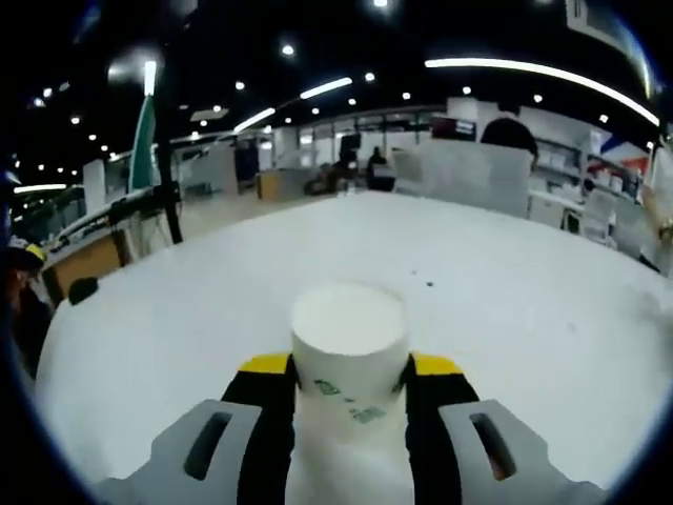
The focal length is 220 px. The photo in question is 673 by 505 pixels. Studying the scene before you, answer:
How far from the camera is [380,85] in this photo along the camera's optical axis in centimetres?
369.0

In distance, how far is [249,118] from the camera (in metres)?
4.545

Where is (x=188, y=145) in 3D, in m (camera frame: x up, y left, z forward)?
(2.956, 4.241, 4.320)

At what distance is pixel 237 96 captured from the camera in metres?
3.417

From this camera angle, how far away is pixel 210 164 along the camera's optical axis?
4.754 metres

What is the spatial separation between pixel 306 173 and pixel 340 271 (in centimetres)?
526.8

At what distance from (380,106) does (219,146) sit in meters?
4.262

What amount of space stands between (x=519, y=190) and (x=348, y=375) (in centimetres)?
84.3

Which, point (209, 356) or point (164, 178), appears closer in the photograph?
point (209, 356)

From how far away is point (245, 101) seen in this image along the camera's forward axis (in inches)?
148.72

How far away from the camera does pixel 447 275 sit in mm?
279

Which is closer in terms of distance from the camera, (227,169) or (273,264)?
(273,264)

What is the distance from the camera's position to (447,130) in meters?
2.148

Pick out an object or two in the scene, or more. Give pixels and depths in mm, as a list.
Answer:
- upside-down paper cup [348, 347]: 73 mm

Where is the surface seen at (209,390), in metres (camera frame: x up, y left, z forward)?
(-0.103, 0.104, 0.122)

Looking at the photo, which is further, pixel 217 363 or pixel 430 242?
pixel 430 242

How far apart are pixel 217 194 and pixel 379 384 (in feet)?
20.785

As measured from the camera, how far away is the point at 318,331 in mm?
81
